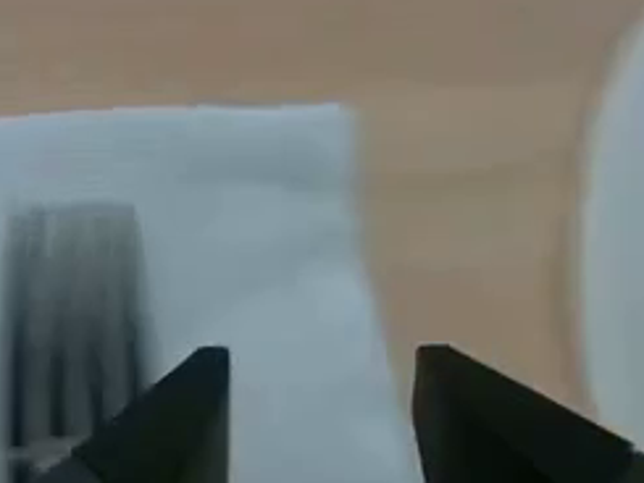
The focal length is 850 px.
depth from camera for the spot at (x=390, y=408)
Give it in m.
about 0.149 m
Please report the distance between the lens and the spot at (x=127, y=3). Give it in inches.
about 7.4 in
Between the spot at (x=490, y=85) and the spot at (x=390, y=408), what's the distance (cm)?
about 9.4 cm
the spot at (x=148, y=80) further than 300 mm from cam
no
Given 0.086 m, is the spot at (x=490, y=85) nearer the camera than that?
no
